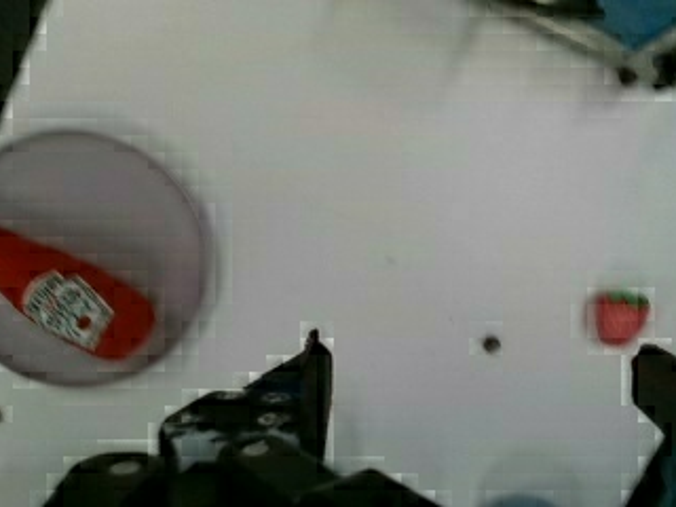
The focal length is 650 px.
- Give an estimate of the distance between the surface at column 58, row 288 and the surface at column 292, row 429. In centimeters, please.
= 45.3
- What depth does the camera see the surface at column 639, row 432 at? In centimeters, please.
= 59.1
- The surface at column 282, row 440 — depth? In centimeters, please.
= 10.5
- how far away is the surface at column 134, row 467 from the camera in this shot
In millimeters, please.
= 95
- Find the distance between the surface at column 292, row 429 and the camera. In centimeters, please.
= 11.2
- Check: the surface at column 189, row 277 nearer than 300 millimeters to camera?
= no
